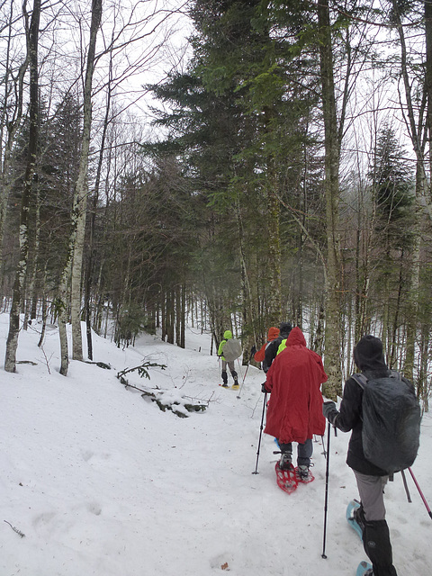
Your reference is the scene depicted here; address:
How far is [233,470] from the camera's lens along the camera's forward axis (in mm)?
4227

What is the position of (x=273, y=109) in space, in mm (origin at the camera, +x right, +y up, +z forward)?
(1848, 5776, 9672)

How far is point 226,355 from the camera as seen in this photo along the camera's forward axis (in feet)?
32.0

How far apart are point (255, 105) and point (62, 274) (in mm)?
5852

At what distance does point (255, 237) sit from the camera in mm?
11688

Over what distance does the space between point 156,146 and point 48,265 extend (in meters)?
8.16

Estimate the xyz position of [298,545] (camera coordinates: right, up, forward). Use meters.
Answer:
(0.77, -2.40, 2.78)

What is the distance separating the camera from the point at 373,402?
2.26 meters

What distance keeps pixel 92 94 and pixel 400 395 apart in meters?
8.69

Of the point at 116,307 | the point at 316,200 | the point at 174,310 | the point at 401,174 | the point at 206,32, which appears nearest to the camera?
the point at 206,32

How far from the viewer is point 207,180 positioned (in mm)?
12711

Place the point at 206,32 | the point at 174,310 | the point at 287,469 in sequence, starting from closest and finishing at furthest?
the point at 287,469
the point at 206,32
the point at 174,310

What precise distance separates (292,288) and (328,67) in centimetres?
947

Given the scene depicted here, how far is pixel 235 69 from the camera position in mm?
7660

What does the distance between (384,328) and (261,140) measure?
33.9 ft

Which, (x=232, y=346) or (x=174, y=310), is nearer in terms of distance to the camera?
(x=232, y=346)

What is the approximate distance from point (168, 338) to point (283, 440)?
19.4m

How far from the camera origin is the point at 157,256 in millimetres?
17750

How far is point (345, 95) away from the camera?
7.03 meters

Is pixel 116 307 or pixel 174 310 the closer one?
pixel 116 307

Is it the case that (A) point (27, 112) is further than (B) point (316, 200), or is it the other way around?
(B) point (316, 200)

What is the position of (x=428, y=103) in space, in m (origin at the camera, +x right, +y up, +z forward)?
(3.50, 3.03, 4.92)

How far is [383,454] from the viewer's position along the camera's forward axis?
7.30 ft
